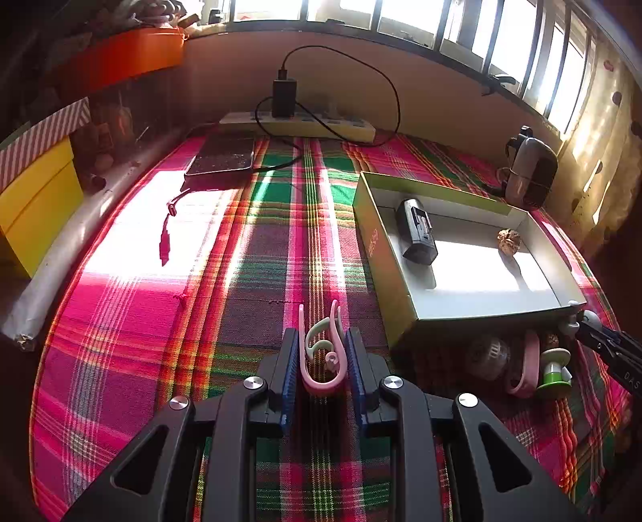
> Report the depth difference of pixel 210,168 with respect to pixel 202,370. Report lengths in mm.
Pixel 210,168 is 114 mm farther back.
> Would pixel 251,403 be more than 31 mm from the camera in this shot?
yes
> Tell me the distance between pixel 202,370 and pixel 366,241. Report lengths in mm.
I'd say 141 mm.
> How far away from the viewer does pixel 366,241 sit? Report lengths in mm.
About 182 mm from the camera.
